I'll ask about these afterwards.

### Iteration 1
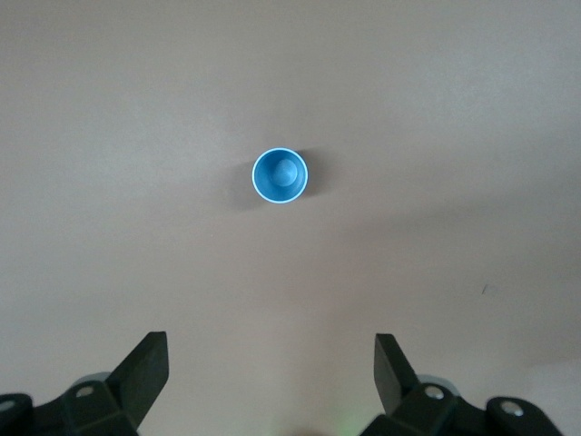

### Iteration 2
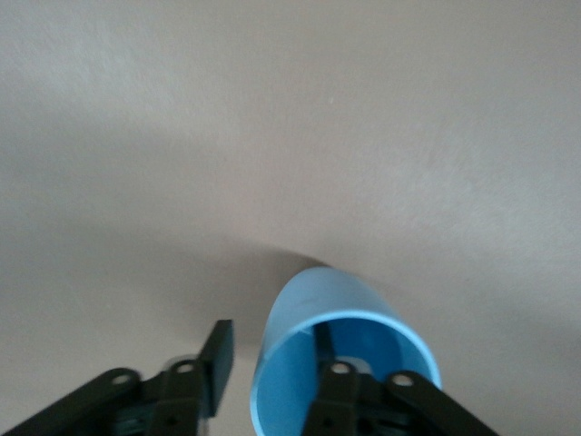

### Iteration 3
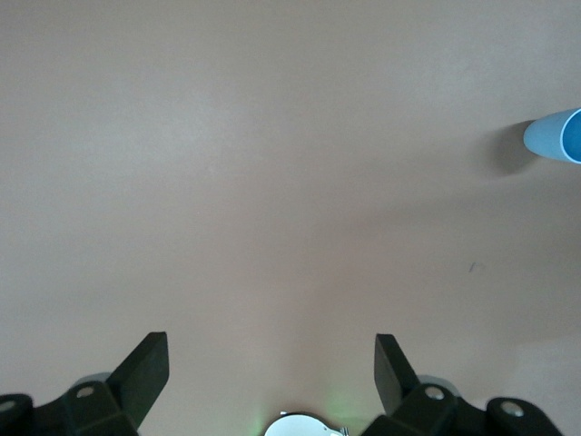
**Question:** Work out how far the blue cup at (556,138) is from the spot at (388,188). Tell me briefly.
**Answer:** About 24.1 centimeters apart.

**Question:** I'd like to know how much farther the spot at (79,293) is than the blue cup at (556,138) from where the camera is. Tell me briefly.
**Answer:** The spot at (79,293) sits 17.3 centimeters further back.

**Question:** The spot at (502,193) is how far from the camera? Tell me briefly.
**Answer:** 60.0 centimeters from the camera.

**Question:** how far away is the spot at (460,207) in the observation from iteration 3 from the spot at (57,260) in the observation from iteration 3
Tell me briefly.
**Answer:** 73.4 centimeters

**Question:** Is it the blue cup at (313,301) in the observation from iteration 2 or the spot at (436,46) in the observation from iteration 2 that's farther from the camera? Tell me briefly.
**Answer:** Probably the spot at (436,46) in the observation from iteration 2.

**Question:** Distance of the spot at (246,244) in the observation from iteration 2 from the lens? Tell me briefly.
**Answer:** That's 22.9 centimeters.

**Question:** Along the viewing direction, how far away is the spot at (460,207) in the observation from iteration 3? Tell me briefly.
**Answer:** Its depth is about 60.8 centimeters.

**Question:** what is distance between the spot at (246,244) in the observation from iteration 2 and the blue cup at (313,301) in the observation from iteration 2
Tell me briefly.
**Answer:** It's about 9.4 centimeters.

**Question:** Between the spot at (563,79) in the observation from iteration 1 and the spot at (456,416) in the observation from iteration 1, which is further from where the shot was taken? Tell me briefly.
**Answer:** The spot at (563,79) in the observation from iteration 1 is the farther one.

